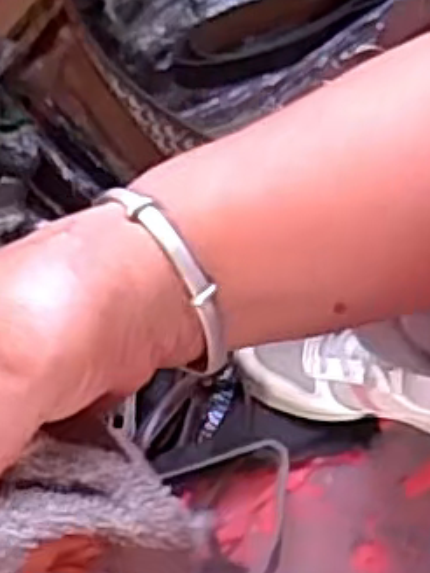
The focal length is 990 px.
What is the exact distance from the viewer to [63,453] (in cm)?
26.6

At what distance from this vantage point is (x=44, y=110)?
0.962 meters

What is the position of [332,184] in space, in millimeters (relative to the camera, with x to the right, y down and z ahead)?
(35, -30, 303)

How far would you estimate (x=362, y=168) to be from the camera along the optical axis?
30.6 centimetres

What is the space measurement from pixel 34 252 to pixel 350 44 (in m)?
0.670

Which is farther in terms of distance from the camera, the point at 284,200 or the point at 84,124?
the point at 84,124

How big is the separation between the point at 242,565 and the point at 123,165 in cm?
40.8

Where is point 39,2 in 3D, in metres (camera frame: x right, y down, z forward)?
(-0.172, -0.274, 1.000)

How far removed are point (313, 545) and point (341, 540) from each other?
0.024 meters

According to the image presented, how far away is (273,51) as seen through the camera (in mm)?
868

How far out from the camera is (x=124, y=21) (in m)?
0.869

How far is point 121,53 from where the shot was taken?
0.891m

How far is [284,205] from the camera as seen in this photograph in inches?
11.76

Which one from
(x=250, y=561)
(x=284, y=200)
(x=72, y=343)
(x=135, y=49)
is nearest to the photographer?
(x=72, y=343)

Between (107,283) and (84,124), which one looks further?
(84,124)

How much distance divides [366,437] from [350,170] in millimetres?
556

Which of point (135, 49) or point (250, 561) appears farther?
point (135, 49)

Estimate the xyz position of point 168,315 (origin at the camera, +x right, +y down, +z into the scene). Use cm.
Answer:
(-1.4, 0.9, 29.3)

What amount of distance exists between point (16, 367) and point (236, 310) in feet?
0.285

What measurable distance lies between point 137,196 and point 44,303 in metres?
0.053

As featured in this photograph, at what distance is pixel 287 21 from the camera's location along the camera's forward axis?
883 mm

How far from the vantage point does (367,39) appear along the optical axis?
0.893 meters

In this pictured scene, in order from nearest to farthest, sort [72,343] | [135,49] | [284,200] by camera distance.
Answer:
[72,343] < [284,200] < [135,49]
